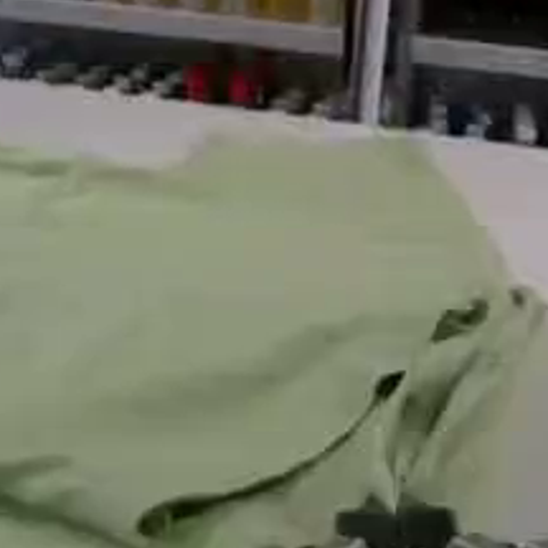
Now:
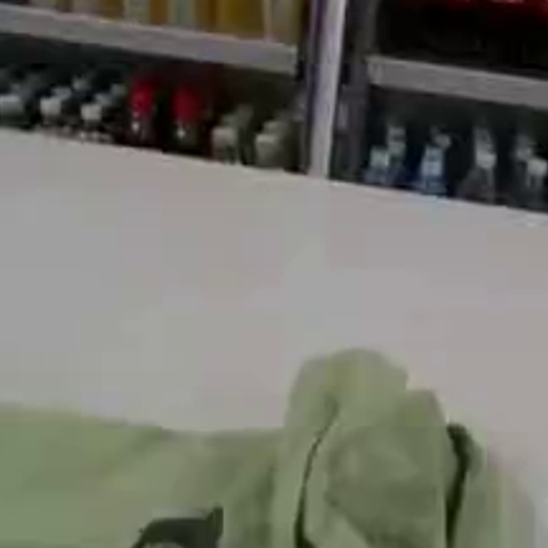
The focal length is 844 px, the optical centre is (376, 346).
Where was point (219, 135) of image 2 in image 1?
hidden
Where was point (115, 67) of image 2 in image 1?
[170, 59]
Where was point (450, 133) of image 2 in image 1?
[491, 110]
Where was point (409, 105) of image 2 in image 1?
[452, 83]
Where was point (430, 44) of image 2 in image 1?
[471, 23]
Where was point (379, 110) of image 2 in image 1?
[422, 88]
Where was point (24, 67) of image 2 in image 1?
[86, 63]
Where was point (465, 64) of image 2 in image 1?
[505, 41]
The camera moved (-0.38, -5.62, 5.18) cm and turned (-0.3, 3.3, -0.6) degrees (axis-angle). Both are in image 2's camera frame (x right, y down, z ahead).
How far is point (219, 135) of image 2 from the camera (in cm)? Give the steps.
In image 1: hidden, so can't triangulate
Depth: about 134.3 cm
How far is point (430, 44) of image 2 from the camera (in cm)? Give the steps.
In image 1: (471, 23)
Lens distortion: small
Corrected for the turn = (471, 23) rotated by (0.3, -3.3, 0.6) degrees = (426, 20)
Shift in y = 20 - 44 = -24 px
Pixels from centre = 20 - 346 = -326 px
Depth = (focal length * move down - pixels from centre * move ahead) / shift = (844 * (-5.62) - (-326) * 5.18) / (-24) = (-4743.28 - (-1688.68)) / (-24) = -3054.6 / (-24) = 127.3 cm
